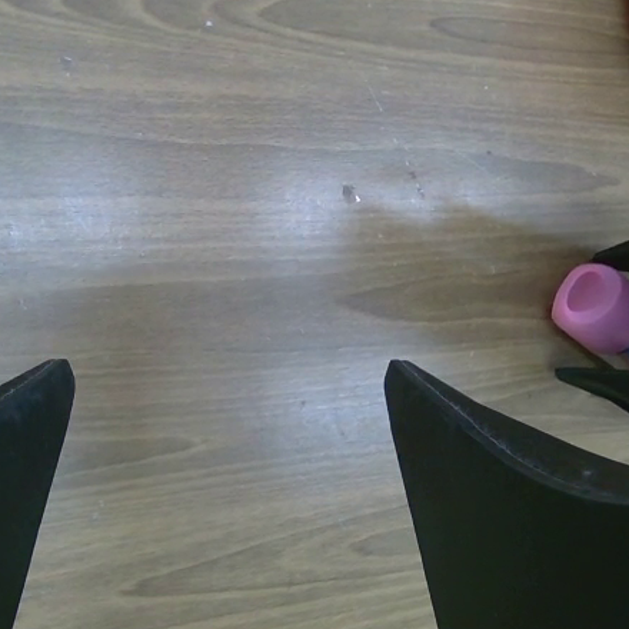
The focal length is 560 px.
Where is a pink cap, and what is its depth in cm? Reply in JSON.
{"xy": [601, 309], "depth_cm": 29.5}
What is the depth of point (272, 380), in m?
0.290
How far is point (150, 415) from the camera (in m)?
0.275
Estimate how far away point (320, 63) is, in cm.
28.5
